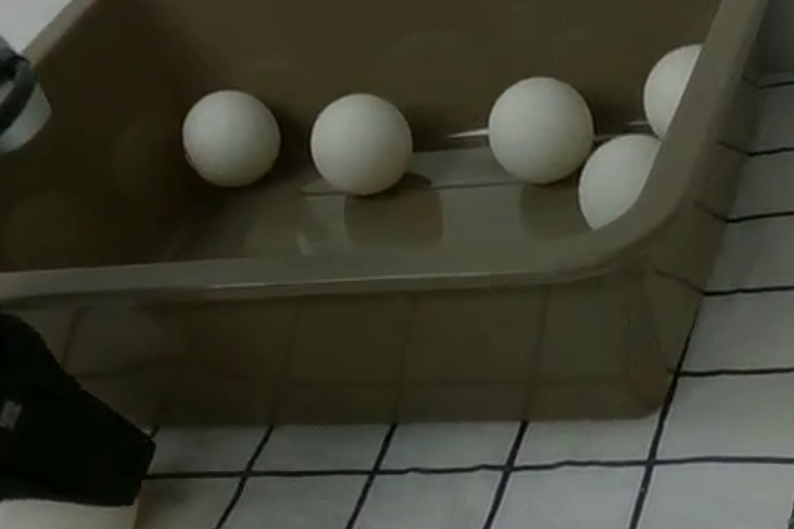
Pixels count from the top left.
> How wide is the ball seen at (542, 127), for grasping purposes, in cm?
The ball seen at (542, 127) is roughly 3.9 centimetres across.
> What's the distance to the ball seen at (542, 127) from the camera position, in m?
Looking through the camera, the ball seen at (542, 127) is about 0.607 metres away.
